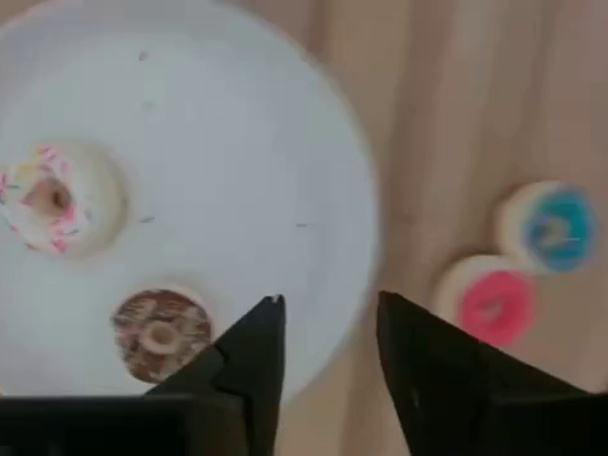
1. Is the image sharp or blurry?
Blurry and soft
2. Distance from the end of the fingers to the tiny white-pink donut @ (52,202), please.
13.1 cm
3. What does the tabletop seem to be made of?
The tabletop seems to be made of wood.
4. Please estimate the fingertips' distance from the tiny brown donut @ (158,333).
10.7 cm
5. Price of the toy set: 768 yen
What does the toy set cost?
768 yen
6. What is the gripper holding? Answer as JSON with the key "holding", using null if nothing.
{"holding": null}
